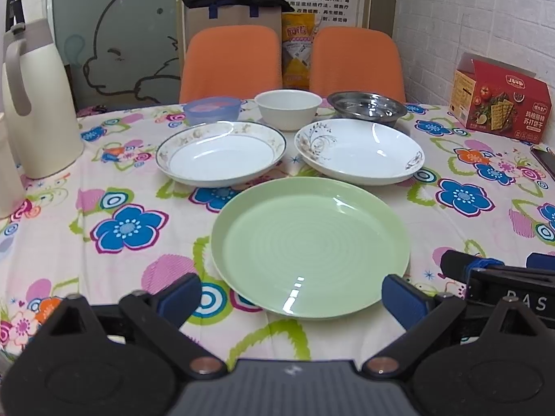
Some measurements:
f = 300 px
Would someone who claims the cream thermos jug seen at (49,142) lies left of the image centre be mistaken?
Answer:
no
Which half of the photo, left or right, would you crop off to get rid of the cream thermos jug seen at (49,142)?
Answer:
left
